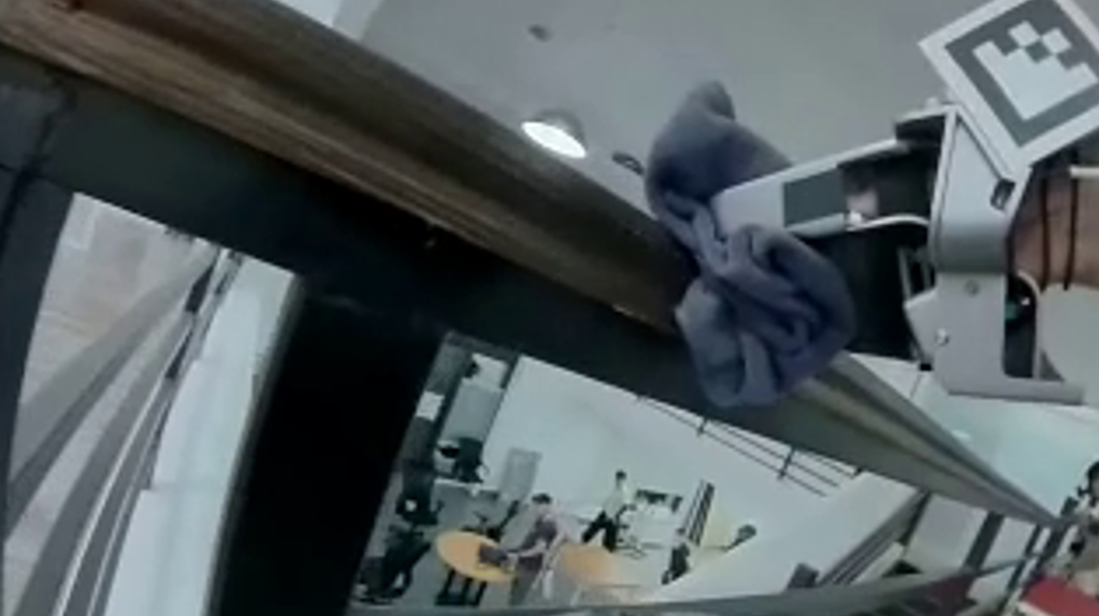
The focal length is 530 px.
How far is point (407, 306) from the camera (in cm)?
20.0
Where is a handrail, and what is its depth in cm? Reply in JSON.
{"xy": [295, 99], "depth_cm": 14.7}
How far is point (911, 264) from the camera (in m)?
0.230
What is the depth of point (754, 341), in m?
0.258
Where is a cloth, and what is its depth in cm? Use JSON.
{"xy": [740, 281], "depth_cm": 23.3}
